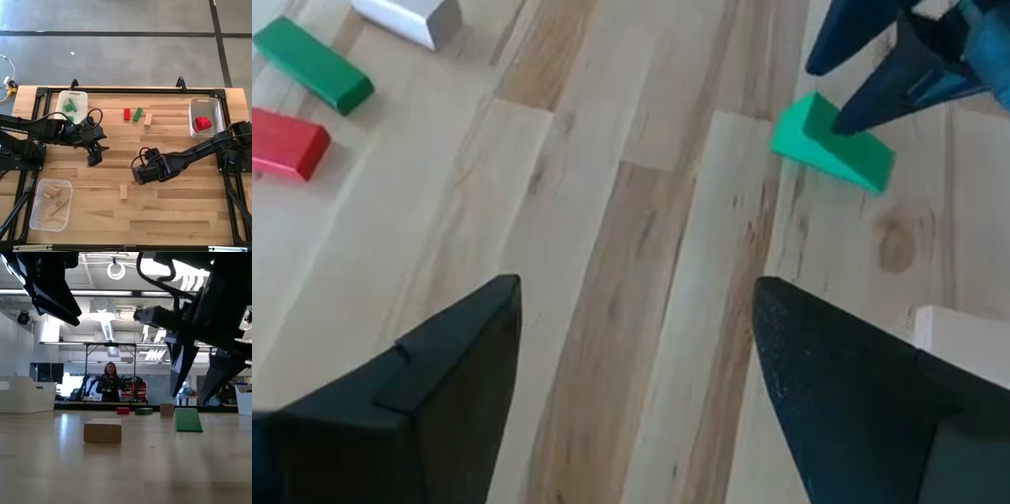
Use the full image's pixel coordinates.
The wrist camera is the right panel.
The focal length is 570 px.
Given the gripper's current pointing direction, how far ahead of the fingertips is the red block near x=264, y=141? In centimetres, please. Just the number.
19.9
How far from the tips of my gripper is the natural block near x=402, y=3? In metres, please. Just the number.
0.282
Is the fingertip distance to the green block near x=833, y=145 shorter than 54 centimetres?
Yes.
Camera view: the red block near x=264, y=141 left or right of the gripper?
left
